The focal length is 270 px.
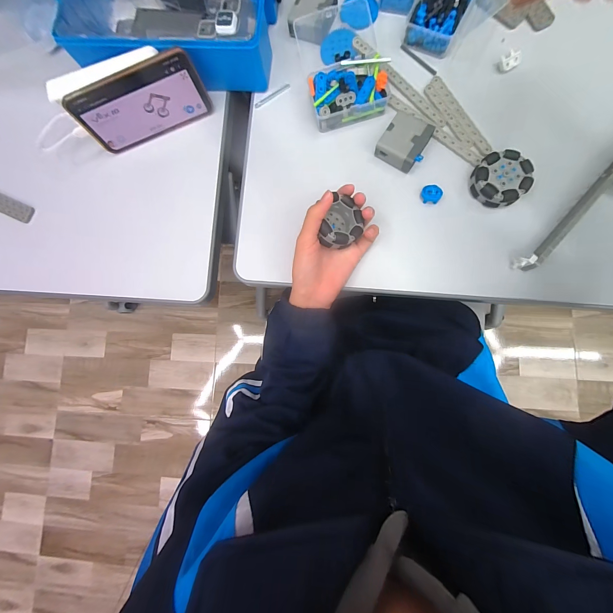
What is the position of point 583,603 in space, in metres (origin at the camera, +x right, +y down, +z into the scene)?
(0.124, 0.133, 0.122)

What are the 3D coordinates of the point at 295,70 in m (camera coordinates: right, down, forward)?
(-0.015, -0.329, 0.379)

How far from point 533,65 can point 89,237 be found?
1054 millimetres

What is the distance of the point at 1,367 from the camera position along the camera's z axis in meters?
1.018

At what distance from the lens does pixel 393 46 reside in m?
0.364

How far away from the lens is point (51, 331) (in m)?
1.044

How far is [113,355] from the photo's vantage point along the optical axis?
3.360 ft

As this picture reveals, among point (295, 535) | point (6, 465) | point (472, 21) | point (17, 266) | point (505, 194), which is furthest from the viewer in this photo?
point (6, 465)

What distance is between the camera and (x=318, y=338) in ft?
1.089

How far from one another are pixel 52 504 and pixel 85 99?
1.280 meters

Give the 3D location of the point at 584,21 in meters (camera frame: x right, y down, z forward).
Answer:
(0.339, -0.348, 0.331)

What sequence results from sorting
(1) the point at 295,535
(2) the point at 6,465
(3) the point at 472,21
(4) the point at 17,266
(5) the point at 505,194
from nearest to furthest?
(1) the point at 295,535 < (5) the point at 505,194 < (3) the point at 472,21 < (4) the point at 17,266 < (2) the point at 6,465

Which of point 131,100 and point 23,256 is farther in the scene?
point 23,256

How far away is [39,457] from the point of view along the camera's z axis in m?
1.020

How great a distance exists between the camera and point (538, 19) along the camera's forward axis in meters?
0.345

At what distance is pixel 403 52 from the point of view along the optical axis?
360 mm

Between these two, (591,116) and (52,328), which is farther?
(52,328)

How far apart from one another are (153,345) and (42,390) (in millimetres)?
443

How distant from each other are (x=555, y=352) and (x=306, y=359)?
100.9 centimetres

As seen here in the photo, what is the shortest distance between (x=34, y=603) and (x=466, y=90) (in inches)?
69.02

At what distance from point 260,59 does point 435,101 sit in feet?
0.744

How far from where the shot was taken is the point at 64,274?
77.7cm

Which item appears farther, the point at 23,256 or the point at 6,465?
the point at 6,465
